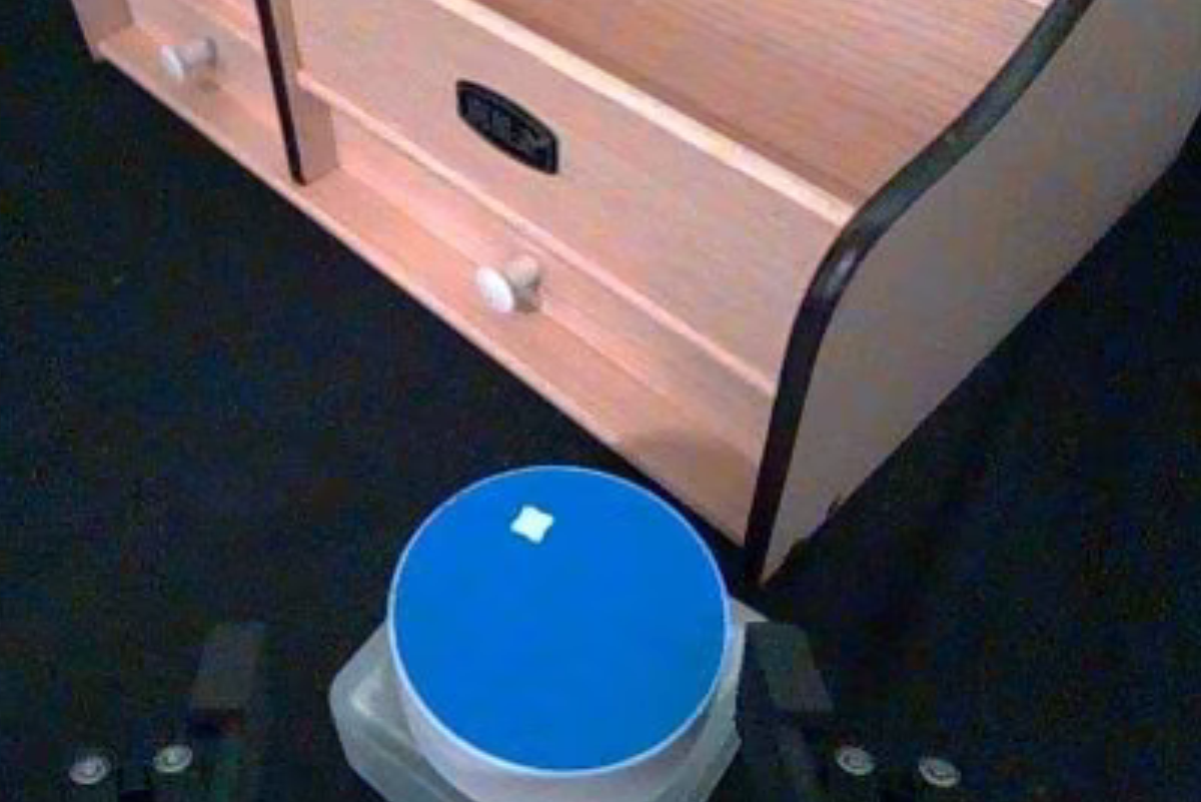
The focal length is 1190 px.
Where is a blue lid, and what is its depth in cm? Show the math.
Location: (559, 614)
Edges: (391, 620), (725, 620)
Size in pixels = 725 - 391 = 334 px
Physical size ≈ 5.1 cm
Depth = focal length × physical size / size in pixels = 1190 × 5.1 / 334 = 18.2 cm
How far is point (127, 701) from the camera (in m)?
0.24
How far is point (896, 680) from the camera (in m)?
0.23
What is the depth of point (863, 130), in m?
0.25
